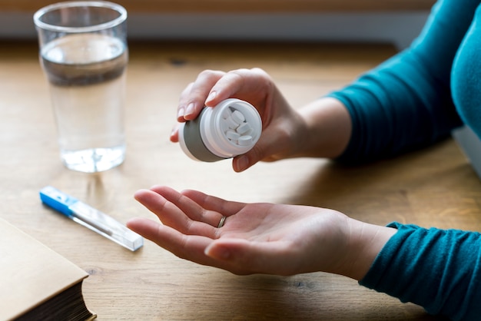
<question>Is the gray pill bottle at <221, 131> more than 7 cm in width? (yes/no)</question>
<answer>No</answer>
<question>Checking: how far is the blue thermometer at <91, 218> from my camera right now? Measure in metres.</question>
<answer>The distance between the lens and the blue thermometer at <91, 218> is 0.705 m.</answer>
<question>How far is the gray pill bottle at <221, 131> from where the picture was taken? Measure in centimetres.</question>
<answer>The gray pill bottle at <221, 131> lies at roughly 64.0 cm from the camera.</answer>
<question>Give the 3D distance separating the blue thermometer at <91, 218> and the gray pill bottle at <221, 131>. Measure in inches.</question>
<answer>The straight-line distance between the blue thermometer at <91, 218> and the gray pill bottle at <221, 131> is 5.5 in.</answer>
